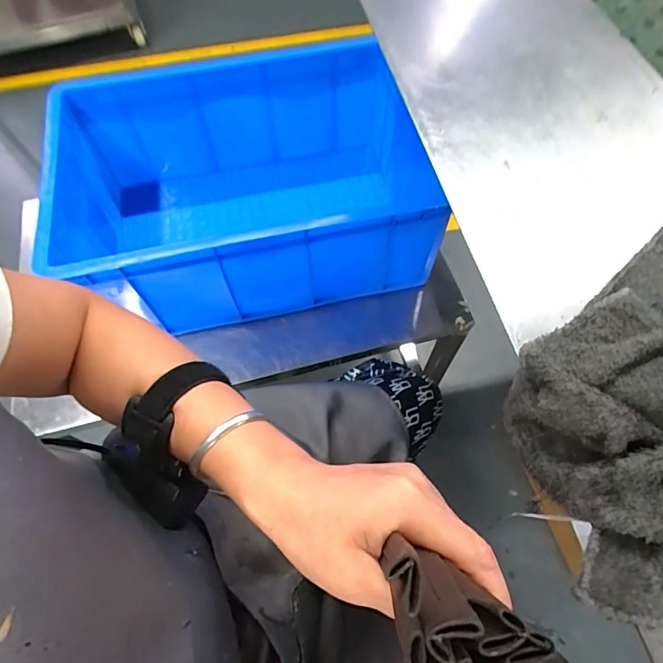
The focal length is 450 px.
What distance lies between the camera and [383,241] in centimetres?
63.1

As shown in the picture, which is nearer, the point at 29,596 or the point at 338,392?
the point at 29,596

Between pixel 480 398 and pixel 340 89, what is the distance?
32.51 inches

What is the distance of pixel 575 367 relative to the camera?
226 mm

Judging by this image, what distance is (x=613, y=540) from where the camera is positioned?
20.8 centimetres

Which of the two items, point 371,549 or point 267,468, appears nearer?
point 371,549

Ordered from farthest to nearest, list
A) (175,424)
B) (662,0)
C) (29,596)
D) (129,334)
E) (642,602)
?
(662,0), (129,334), (175,424), (642,602), (29,596)

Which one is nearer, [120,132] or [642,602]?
[642,602]

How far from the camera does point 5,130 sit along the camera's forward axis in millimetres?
1789

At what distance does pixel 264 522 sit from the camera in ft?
0.781

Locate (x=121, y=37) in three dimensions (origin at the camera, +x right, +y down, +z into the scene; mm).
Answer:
(-1013, -1419, 2145)

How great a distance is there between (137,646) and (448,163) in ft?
1.101

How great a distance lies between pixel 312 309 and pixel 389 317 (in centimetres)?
13.0

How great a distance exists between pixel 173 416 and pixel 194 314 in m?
0.401

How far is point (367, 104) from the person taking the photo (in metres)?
0.811

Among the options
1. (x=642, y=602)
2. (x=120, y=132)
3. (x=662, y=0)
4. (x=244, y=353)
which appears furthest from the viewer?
(x=120, y=132)

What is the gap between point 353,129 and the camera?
0.871 meters

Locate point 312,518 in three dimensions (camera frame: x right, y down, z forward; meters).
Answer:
(-0.010, 0.091, 0.219)

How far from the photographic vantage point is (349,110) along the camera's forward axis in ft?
2.719

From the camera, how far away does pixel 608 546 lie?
0.682 feet

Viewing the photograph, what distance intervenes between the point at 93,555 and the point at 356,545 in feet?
0.356

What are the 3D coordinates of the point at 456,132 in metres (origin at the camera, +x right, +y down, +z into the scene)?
(0.096, -0.154, 0.343)

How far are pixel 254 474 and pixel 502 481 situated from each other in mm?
1017
